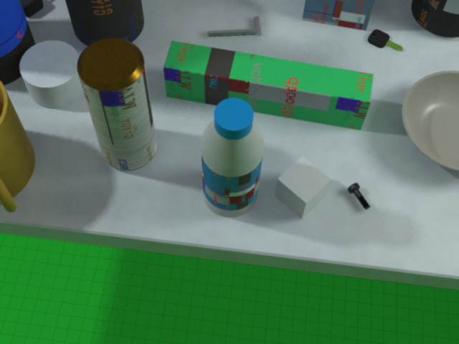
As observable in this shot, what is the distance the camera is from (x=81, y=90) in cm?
65.1

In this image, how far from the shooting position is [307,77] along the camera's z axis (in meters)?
0.613

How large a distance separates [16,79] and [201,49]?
0.196 meters

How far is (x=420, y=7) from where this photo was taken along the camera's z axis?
0.689 meters

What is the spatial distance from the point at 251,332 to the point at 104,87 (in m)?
0.933

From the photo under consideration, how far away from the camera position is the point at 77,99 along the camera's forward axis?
25.66 inches

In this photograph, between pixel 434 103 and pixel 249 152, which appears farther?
pixel 434 103

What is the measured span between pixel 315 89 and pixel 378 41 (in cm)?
13.3

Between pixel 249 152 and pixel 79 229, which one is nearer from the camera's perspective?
pixel 249 152

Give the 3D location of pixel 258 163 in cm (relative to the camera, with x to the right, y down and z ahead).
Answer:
(2.4, -0.7, 52.9)

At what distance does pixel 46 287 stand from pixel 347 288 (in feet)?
2.087

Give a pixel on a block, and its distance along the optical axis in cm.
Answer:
[302, 187], 57.2 cm

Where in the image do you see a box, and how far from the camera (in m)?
[268,84], 0.608 m

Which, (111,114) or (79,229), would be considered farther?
(79,229)

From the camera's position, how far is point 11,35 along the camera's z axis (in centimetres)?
62.0

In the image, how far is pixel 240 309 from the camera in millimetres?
1357

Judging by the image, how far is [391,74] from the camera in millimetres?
677

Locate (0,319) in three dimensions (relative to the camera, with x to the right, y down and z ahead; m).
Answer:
(-0.471, 0.304, 1.336)

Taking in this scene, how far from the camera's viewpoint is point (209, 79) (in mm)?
618
